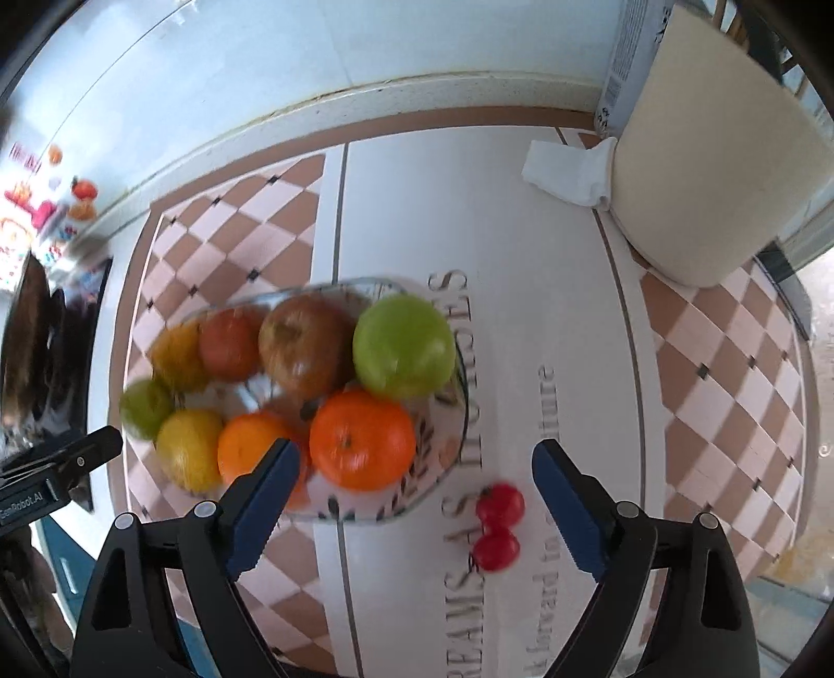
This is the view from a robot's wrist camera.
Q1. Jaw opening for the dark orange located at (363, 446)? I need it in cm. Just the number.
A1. 5.9

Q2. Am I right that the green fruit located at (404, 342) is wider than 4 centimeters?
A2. Yes.

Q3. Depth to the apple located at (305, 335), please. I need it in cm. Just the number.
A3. 16.9

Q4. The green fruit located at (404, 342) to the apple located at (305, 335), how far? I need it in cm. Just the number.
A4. 5.7

